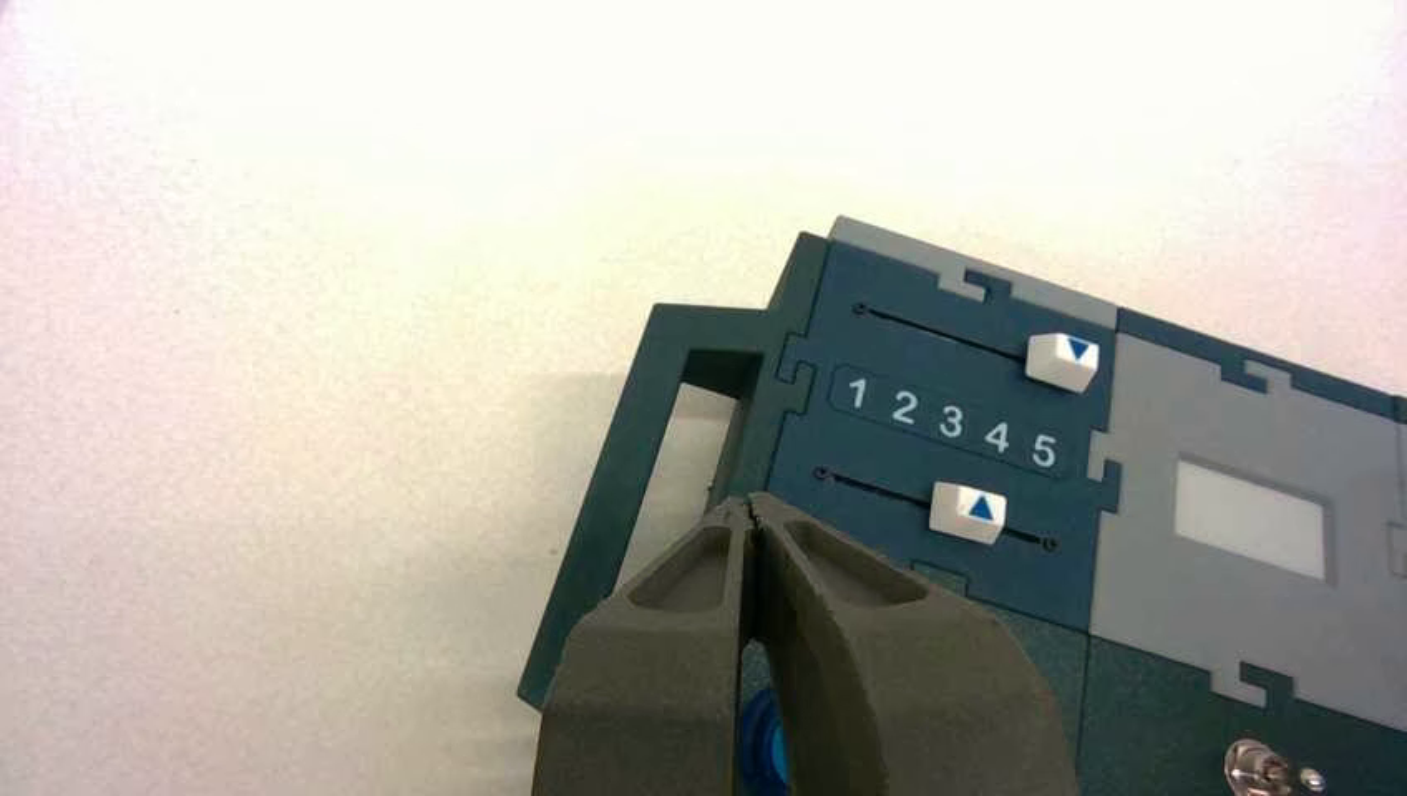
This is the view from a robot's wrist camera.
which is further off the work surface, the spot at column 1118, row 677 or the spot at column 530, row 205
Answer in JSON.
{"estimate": "spot at column 1118, row 677"}

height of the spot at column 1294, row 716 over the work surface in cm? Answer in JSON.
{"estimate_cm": 9}

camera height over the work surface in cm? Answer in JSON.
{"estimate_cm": 28}

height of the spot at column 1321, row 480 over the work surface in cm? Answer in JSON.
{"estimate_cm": 9}

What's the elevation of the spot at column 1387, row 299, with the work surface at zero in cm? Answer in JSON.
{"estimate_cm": 0}

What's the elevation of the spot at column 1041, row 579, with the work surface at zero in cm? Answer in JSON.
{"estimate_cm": 9}

